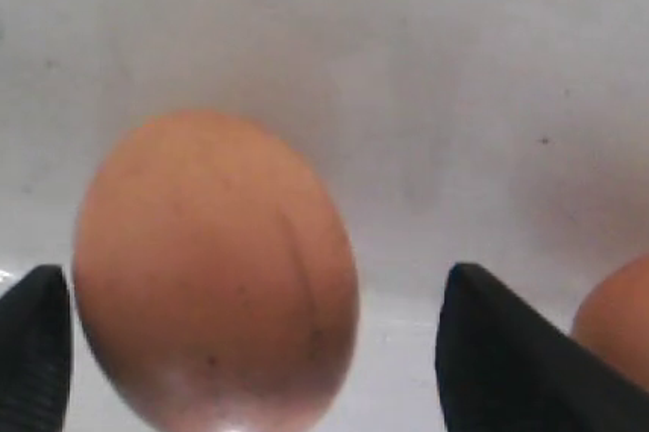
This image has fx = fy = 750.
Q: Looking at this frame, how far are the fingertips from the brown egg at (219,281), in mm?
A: 22
